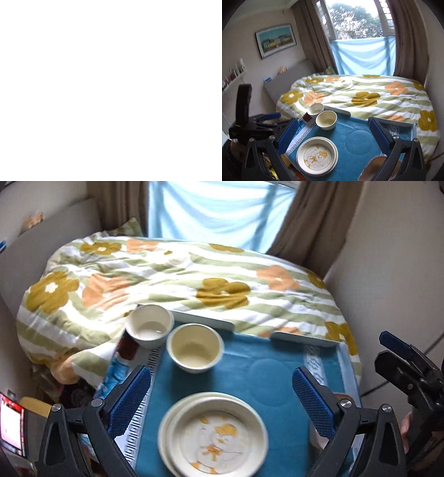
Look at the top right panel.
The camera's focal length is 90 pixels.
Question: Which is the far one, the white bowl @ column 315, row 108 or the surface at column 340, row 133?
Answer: white bowl @ column 315, row 108

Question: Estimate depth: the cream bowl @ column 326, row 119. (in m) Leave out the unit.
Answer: 0.482

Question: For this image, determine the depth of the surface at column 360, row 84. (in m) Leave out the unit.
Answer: 1.077

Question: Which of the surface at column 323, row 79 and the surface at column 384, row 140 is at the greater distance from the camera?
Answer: surface at column 323, row 79

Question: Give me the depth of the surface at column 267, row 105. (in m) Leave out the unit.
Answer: 1.049

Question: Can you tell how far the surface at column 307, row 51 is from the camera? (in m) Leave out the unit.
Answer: 1.585

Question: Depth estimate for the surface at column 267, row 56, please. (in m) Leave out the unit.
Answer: 0.993

